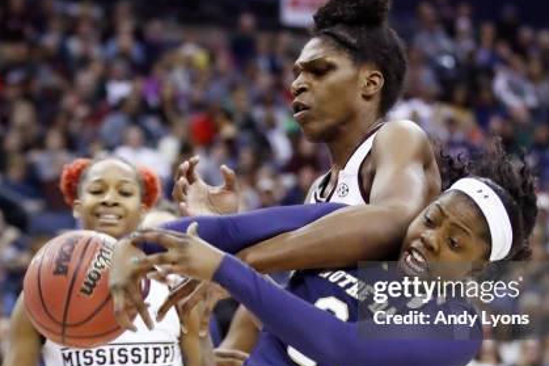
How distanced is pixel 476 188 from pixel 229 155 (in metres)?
14.2

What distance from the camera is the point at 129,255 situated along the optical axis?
4928mm

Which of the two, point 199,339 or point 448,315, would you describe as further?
point 199,339

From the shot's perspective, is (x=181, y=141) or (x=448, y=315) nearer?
(x=448, y=315)

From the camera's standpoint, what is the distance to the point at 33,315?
18.9ft

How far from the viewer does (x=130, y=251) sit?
494 centimetres

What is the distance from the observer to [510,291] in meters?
5.74

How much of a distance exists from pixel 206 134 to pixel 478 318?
14576 mm

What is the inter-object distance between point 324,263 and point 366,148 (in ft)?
2.68

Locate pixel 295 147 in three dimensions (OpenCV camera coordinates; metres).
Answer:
(0.21, -0.35, 20.39)

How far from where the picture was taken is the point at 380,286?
538 cm

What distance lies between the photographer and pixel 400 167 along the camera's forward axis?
573 cm

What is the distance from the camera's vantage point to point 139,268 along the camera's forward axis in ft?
16.0

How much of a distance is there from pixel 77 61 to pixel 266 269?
15864 millimetres

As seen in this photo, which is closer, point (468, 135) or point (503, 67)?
point (468, 135)

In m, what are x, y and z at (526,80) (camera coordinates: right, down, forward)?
(3.19, -1.30, 26.15)

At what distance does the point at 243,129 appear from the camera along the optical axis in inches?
811

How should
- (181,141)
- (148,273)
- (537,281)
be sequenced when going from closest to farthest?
(148,273), (537,281), (181,141)

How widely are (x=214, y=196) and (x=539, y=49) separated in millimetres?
21844

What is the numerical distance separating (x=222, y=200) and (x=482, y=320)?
1022mm

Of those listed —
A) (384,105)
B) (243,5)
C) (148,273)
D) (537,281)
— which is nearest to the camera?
(148,273)

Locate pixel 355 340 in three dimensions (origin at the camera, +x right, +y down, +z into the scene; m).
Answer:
(0.20, 0.39, 5.06)

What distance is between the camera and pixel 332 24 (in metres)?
6.36
